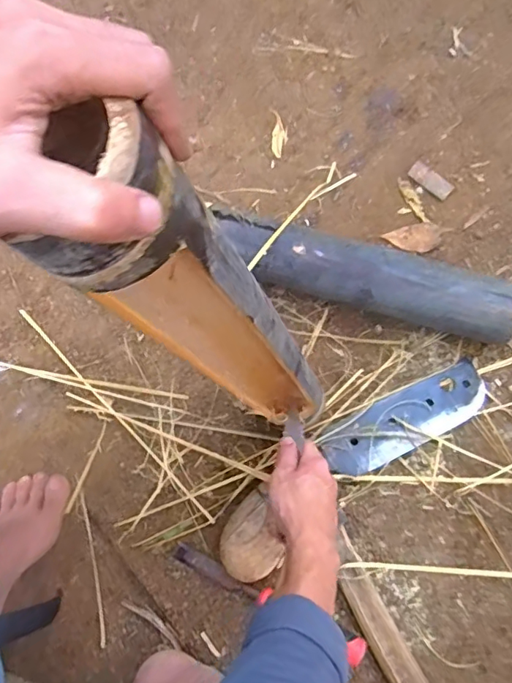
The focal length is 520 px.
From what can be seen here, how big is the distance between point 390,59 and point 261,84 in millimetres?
202

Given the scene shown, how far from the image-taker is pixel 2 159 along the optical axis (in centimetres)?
17.9

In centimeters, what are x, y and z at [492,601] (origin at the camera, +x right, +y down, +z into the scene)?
(26.0, 28.6, 57.1)

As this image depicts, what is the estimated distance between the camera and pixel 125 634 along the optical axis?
1.999ft

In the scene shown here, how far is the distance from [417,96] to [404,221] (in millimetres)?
206

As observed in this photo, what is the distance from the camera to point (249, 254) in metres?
0.64

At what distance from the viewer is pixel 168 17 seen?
0.84 meters

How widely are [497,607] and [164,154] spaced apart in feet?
1.94

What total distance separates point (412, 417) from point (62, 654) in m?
0.51

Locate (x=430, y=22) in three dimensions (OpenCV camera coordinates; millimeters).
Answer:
(271, -495, 805)

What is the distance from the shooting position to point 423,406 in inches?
25.35

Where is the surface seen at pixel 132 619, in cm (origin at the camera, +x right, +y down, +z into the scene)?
(-14.6, 32.8, 61.2)

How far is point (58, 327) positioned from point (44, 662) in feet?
1.36

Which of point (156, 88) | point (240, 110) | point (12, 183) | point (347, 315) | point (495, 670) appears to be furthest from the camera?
point (240, 110)

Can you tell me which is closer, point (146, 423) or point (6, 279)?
point (146, 423)

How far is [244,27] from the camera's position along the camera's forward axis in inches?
32.62

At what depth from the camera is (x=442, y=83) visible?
0.78 metres

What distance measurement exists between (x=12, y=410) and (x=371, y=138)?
0.64 meters

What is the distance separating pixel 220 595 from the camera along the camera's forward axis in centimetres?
60.7

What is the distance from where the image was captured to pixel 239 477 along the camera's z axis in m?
0.63

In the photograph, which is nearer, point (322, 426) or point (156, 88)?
point (156, 88)

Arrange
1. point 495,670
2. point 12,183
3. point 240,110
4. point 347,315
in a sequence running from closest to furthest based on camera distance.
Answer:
point 12,183 → point 495,670 → point 347,315 → point 240,110

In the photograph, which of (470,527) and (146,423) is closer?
(470,527)
